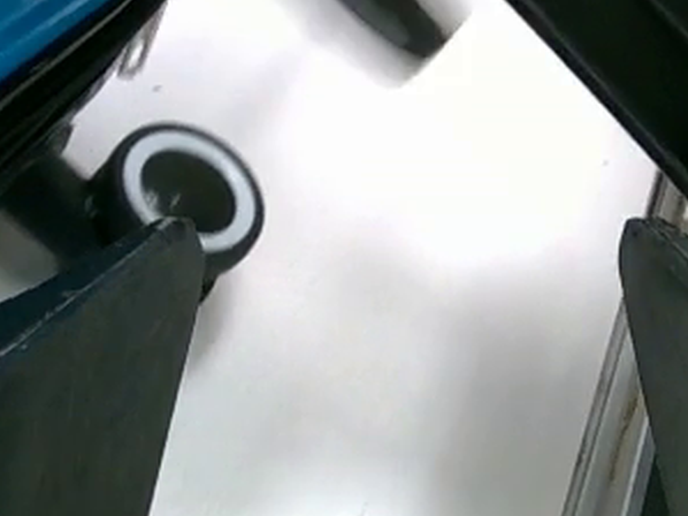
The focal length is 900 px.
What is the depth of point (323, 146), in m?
0.395
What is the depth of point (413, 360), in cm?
36.9
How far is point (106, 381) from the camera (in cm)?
10.9
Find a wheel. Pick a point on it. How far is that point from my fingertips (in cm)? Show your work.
Where the fingertips would meet: pixel (405, 233), depth ~ 14.9 cm
Wheel: pixel (171, 169), depth ~ 30.6 cm
Ahead = object depth - fingertip depth = 30.6 - 14.9 = 15.7 cm
Right of the fingertips ~ -8.6 cm
Down from the fingertips ~ -0.5 cm
Total distance = sqrt(ahead**2 + right**2 + down**2) = sqrt(15.7**2 + (-8.6)**2 + (-0.5)**2) = 17.9 cm
